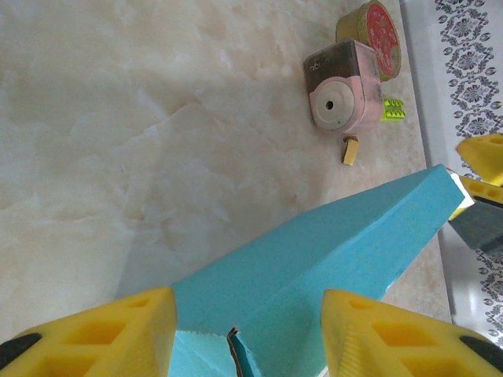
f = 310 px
Operator: Suppose the image is mirrored so that its left and right trade places. Is the small yellow block located at (351, 140) then on the right or left side?
Robot: left
Operator: Is a rightward sweep from the image centre the one that risks meeting the small yellow block located at (351, 140)?
Robot: yes
